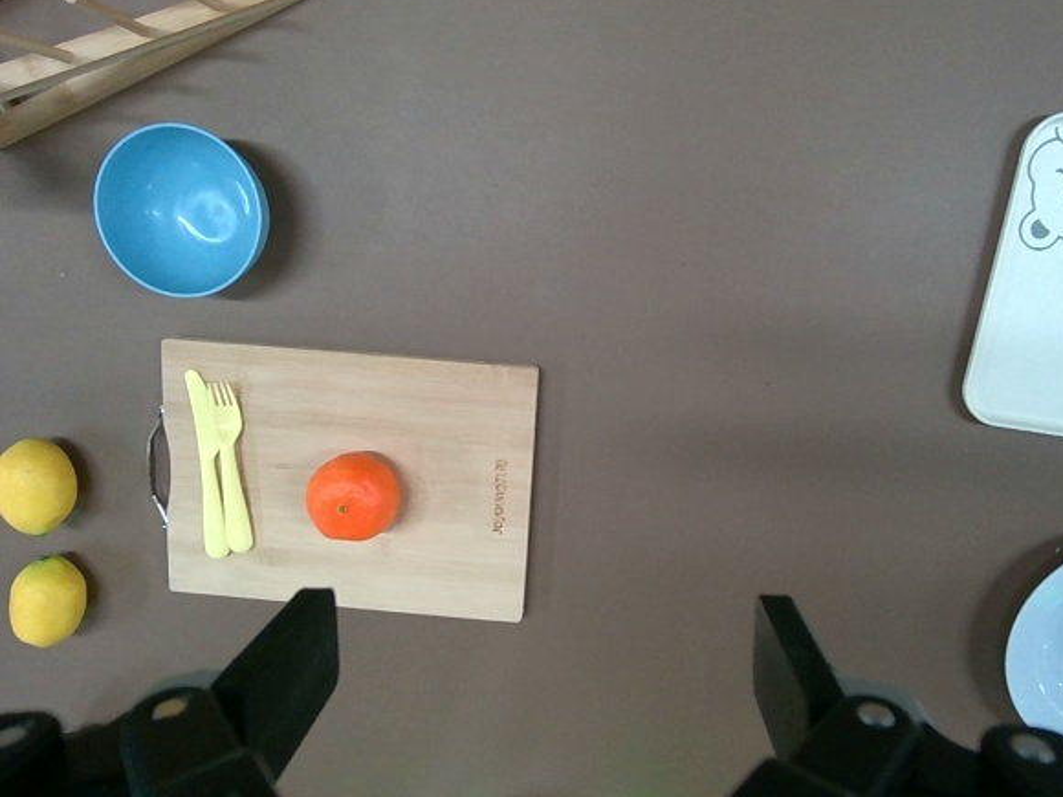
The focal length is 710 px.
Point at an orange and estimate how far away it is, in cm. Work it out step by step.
Position in the image: (354, 495)
Edges: (308, 515), (400, 478)
Size in the image = √((400 - 308)² + (515 - 478)²) = 99 px
Physical size ≈ 7.9 cm
Distance from the camera = focal length × physical size / size in the image = 710 × 7.9 / 99 = 56.7 cm
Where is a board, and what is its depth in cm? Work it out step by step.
Position in the image: (459, 413)
Edges: (170, 467), (530, 495)
Size in the image = √((530 - 170)² + (495 - 467)²) = 361 px
Physical size ≈ 32.6 cm
Distance from the camera = focal length × physical size / size in the image = 710 × 32.6 / 361 = 64.1 cm
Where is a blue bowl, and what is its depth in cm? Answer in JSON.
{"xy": [180, 207], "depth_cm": 58.9}
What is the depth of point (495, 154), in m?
0.596
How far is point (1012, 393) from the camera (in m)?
0.616
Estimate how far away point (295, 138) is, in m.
0.596
